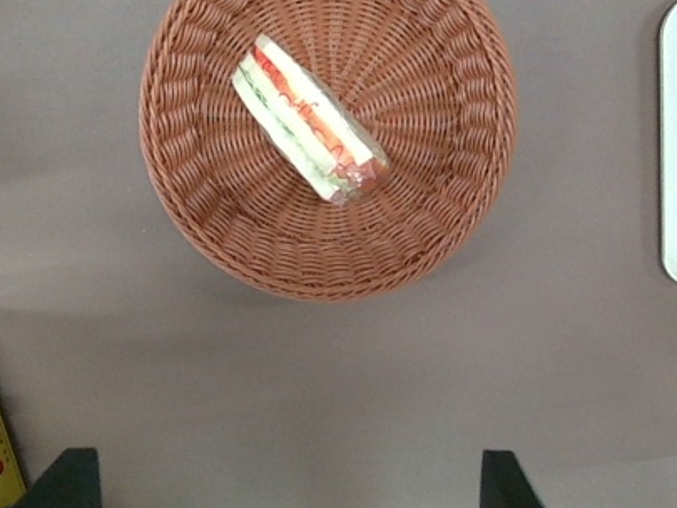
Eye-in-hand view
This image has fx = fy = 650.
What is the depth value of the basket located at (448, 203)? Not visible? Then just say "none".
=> Along the camera's viewing axis, the basket located at (448, 203) is 54.9 cm out.
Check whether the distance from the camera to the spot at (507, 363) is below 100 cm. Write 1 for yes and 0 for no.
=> 1
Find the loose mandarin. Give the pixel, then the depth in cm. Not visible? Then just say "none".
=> none
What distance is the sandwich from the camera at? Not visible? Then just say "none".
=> The sandwich sits 45.9 cm from the camera.
